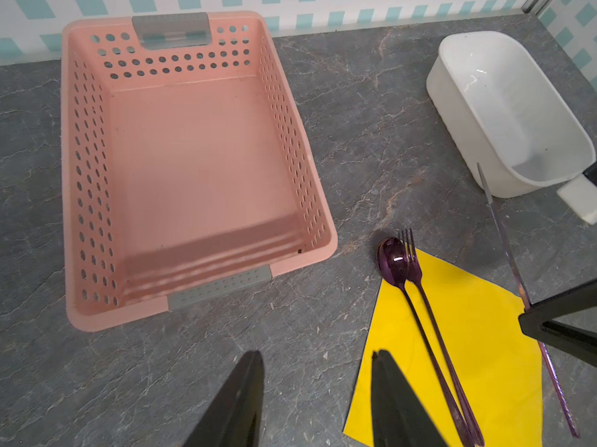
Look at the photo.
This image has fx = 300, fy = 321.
### On screen, relative to the empty pink perforated basket at 89,174, is the yellow paper napkin at 483,333 up or down?
down

### Which vertical direction in the frame gets the yellow paper napkin at 483,333 over to the white tub at 455,95?
up

### Assess: does a 13cm forward motion of the gripper leave the fingertips short of the empty pink perforated basket at 89,174? Yes or no?
yes

### I'm trying to figure out the layout here. Is the yellow paper napkin at 483,333 on the left or the right of the spoon at 391,260 in the photo?
right

### In this photo, is the gripper on the left or the right side of the white tub at 455,95?
left

### Moving the gripper left: does that take it toward the empty pink perforated basket at 89,174? Yes or no?
yes

### If the gripper moves 40cm forward, will its fingertips overshoot the spoon at 391,260? Yes or no?
yes

